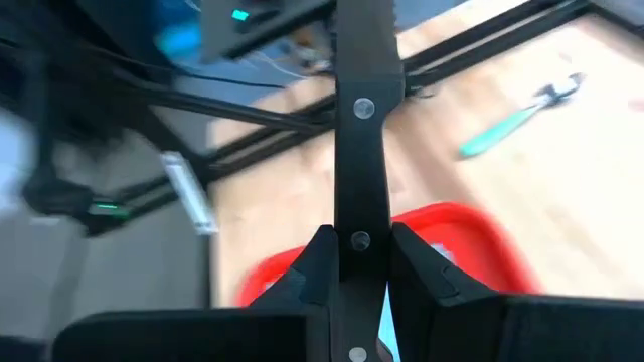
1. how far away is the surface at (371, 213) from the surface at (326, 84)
About 61.8 cm
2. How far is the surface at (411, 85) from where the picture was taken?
About 57.0 cm
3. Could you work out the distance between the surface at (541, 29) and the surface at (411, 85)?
About 24.3 cm
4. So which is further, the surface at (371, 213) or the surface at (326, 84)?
The surface at (326, 84)
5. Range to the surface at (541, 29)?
About 55.7 cm
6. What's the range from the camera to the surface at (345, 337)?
About 10.4 cm
